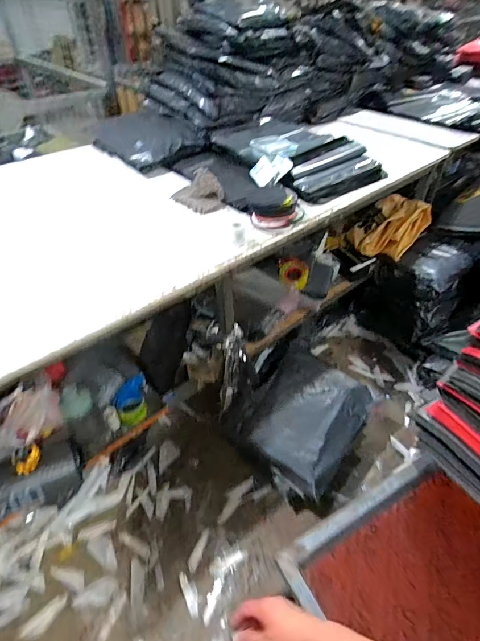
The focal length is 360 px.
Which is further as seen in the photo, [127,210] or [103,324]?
[127,210]

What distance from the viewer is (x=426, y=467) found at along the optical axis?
1109 millimetres

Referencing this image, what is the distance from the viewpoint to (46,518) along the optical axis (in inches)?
47.78

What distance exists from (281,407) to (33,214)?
1.098m

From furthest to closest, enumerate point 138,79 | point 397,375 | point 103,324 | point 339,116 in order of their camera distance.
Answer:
point 138,79
point 339,116
point 397,375
point 103,324

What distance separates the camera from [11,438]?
95.1 cm

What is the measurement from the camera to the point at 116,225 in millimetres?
1216

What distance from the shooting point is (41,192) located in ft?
4.480

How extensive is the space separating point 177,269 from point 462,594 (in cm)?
110.7

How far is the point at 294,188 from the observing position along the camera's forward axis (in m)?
1.213

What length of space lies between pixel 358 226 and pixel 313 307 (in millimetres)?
497

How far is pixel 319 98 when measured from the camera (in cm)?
174.1

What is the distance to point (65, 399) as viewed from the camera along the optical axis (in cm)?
92.2

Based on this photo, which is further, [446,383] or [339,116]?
[339,116]

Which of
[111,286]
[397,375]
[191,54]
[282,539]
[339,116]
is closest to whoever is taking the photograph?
[111,286]

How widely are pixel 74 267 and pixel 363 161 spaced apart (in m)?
1.064

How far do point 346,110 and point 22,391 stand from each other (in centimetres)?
195.7

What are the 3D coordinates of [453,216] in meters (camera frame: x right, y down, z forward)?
(1.012, -0.492, 1.719)

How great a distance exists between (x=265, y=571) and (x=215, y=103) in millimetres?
1689

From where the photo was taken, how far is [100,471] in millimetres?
1332

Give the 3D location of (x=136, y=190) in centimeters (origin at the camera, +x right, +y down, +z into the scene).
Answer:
(-39.0, -48.6, 136.3)

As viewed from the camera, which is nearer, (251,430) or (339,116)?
(251,430)

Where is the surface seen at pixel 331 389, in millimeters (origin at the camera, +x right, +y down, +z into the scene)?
(335, 252, 1322)
